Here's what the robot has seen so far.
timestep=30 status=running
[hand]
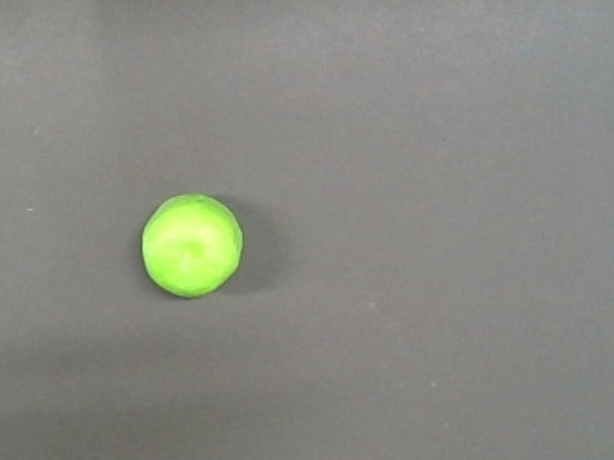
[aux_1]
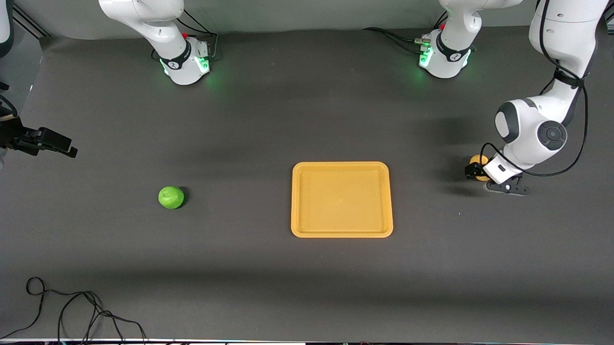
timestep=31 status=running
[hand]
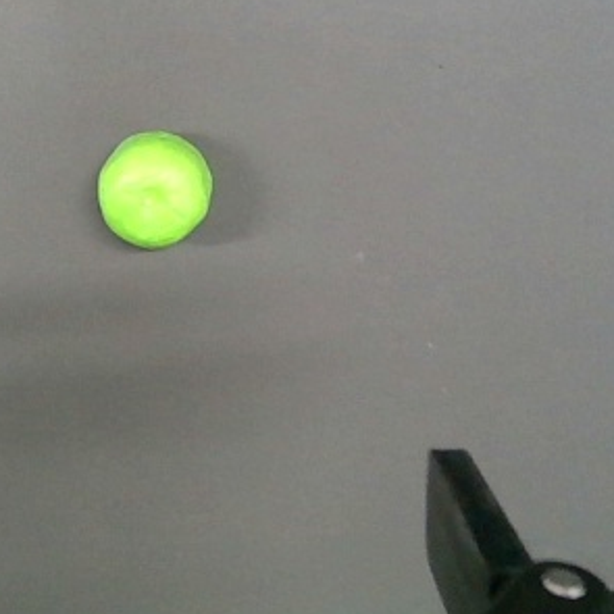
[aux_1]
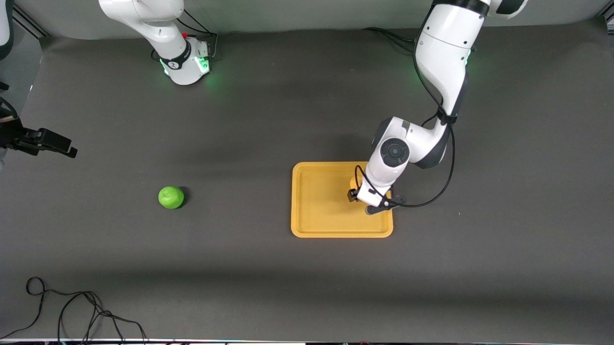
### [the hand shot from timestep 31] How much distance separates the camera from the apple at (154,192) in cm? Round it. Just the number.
52

